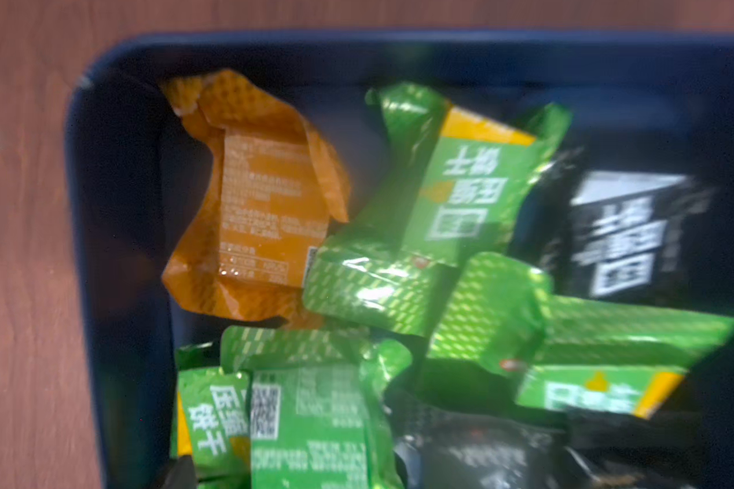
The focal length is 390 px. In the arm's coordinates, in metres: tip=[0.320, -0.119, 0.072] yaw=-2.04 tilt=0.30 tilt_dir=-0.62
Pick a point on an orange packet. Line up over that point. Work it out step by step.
Orange packet: at (277, 190)
Where the gripper would land: (312, 419)
Gap right in the image ≈ -0.009 m
Gap up in the image ≈ 0.060 m
Image right, in the arm's axes = (cos(yaw), sin(yaw)) = (cos(-2.04), sin(-2.04)) = (-0.452, -0.892)
Image up, in the arm's axes = (-sin(yaw), cos(yaw)) = (0.892, -0.452)
Move = gap right * image right + gap up * image up = -0.009 * (-0.452, -0.892) + 0.060 * (0.892, -0.452) = (0.058, -0.019) m
New position = tip + move = (0.320, -0.119) + (0.058, -0.019) = (0.378, -0.138) m
Distance to move = sqrt(0.058^2 + (-0.019)^2) = 0.061 m
Already lined up (within 0.02 m)? 0.061 >= 0.02, so no
